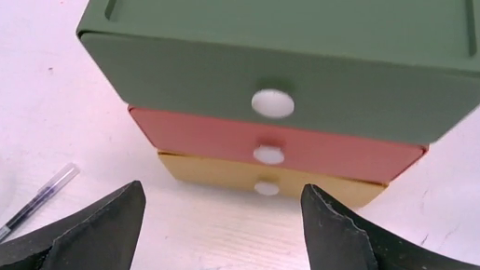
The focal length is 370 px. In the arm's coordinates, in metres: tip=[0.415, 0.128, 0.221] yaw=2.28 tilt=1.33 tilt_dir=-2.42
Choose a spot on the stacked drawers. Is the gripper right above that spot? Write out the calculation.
Stacked drawers: at (292, 64)
Spot straight below the gripper: (245, 266)
Offset right in the image ~ 0.031 m
Offset up in the image ~ 0.055 m
Image right, in the arm's axes = (cos(yaw), sin(yaw)) = (cos(2.28), sin(2.28)) = (-0.651, 0.759)
Image up, in the arm's axes = (-sin(yaw), cos(yaw)) = (-0.759, -0.651)
Move = offset right * image right + offset up * image up = 0.031 * (-0.651, 0.759) + 0.055 * (-0.759, -0.651) = (-0.062, -0.012) m
Goal = tip + move = (0.415, 0.128) + (-0.062, -0.012) = (0.353, 0.116) m
Length of the move = sqrt((-0.062)**2 + (-0.012)**2) = 0.063 m
Lined up (within 0.02 m)? 0.063 >= 0.02, so no
